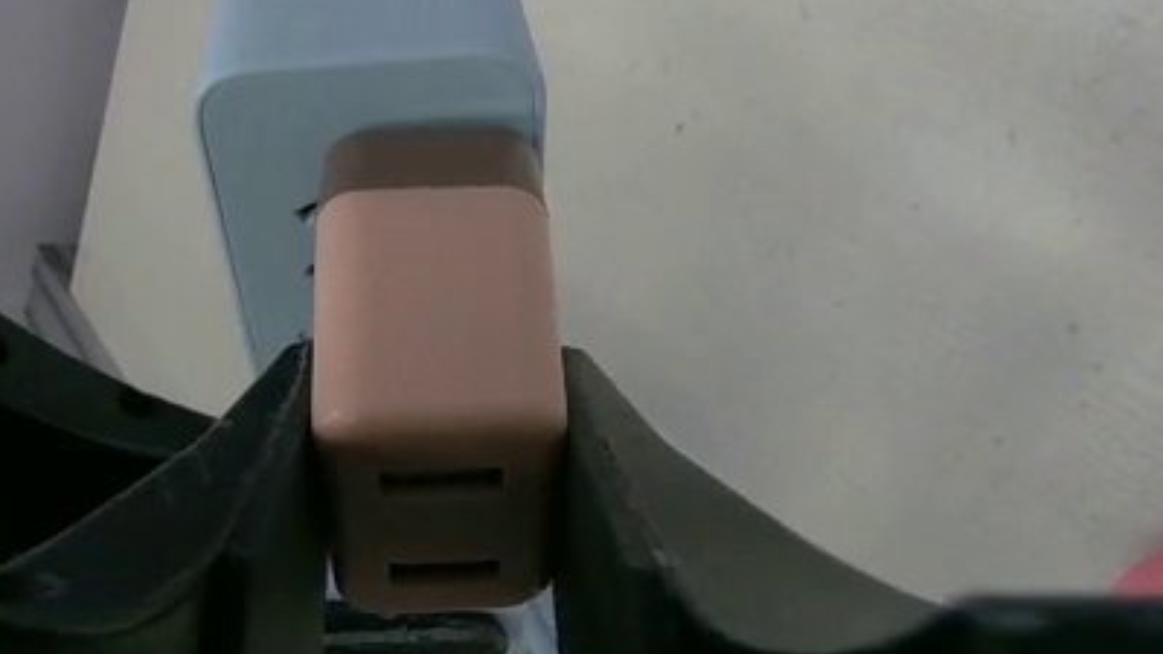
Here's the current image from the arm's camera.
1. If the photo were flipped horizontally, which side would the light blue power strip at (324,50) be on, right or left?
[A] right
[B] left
[A]
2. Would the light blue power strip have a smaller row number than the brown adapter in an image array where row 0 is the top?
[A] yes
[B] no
[A]
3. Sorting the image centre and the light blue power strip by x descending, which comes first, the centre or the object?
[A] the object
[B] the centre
[B]
